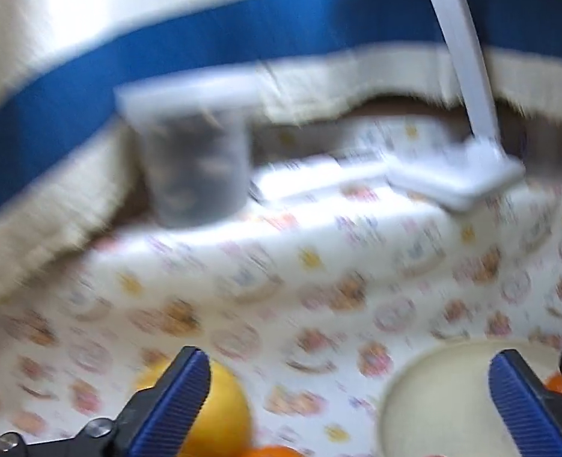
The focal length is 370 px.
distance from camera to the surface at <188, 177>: 25.0 cm.
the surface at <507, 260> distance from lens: 29.1 cm.
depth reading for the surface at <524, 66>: 23.3 cm.
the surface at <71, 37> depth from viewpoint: 18.3 cm.
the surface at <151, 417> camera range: 7.8 cm.
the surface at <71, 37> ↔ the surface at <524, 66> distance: 33.3 cm.
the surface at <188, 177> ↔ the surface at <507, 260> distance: 28.0 cm.
